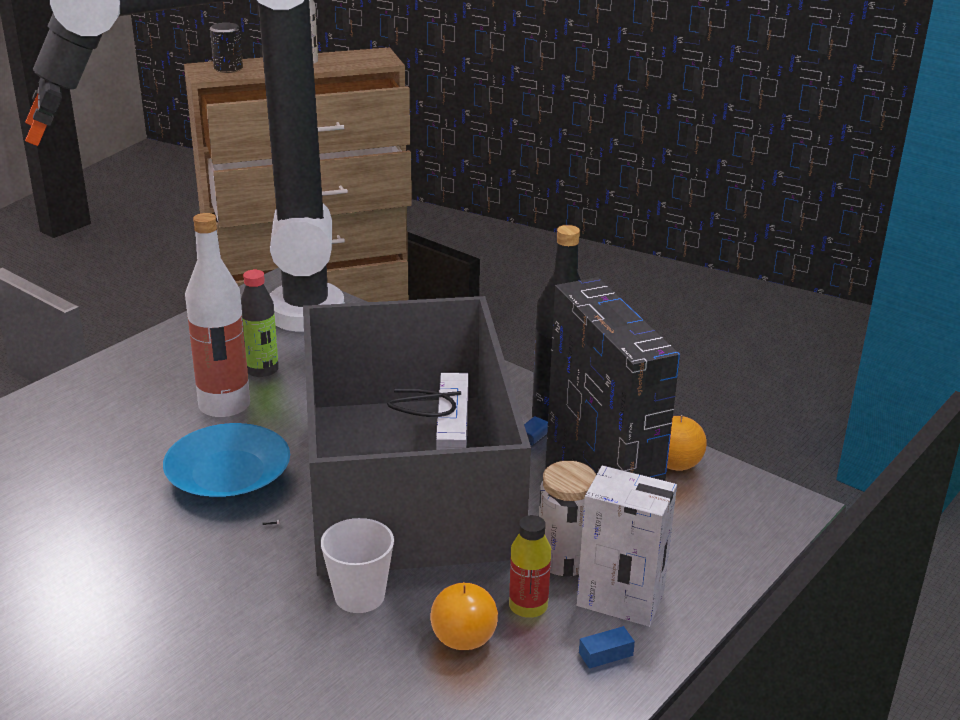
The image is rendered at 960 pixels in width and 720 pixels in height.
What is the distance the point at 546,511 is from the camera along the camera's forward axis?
149.8 cm

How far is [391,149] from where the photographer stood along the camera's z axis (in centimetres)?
339.3

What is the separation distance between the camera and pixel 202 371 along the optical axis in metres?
1.793

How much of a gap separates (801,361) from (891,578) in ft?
7.372

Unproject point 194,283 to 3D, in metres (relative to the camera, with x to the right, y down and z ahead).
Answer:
(-0.395, -0.106, 1.734)

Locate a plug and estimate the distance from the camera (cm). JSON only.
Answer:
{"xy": [535, 429], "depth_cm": 177.9}

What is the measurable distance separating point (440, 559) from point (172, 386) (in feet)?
1.906

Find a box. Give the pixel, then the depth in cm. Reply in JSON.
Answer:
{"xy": [608, 384], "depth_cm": 148.7}

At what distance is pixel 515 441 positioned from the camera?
5.045 ft

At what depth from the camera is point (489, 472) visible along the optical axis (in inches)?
58.65

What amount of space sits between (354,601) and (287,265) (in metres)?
0.693

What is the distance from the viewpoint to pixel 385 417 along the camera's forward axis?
1.829 metres

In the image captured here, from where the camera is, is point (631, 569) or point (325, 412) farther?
point (325, 412)

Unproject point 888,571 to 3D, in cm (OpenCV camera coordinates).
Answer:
(48.0, 24.9, 147.2)

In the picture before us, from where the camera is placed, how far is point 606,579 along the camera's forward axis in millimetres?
1457

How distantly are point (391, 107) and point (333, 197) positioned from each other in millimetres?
276

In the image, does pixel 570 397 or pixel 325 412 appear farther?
pixel 325 412

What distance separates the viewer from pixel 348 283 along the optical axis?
343.2 cm
